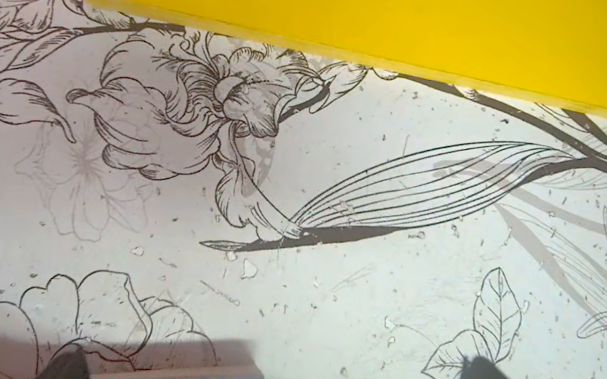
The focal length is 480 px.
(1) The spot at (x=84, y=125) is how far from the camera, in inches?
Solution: 7.7 inches
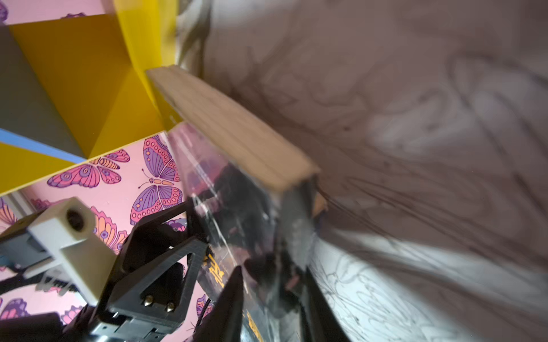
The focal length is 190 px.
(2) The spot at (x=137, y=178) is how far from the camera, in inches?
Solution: 26.1 inches
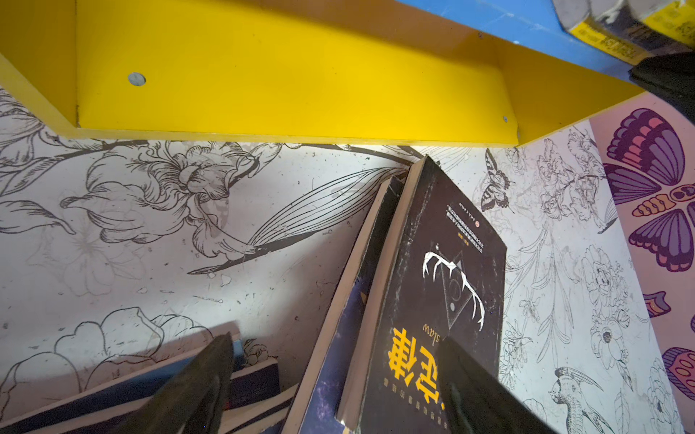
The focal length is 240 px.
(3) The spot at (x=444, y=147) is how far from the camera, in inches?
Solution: 12.0 inches
